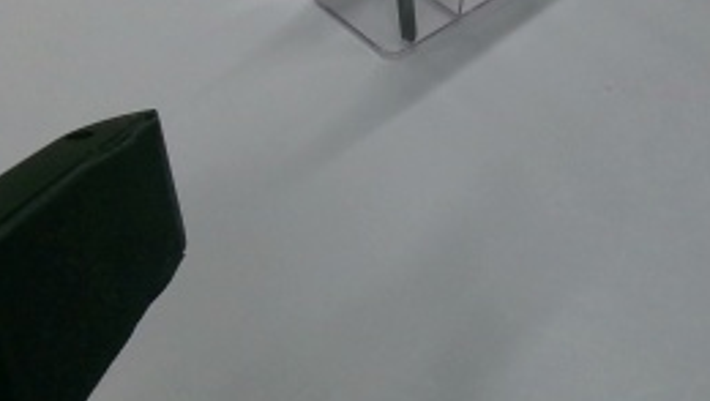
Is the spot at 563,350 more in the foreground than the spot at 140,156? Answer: No.
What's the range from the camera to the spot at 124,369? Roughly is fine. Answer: Roughly 19cm.
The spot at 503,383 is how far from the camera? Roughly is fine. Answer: Roughly 18cm.
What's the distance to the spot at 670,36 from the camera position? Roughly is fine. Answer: Roughly 27cm.
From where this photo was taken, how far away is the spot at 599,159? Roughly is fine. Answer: Roughly 23cm.
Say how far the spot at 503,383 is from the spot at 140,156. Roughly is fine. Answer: Roughly 14cm.
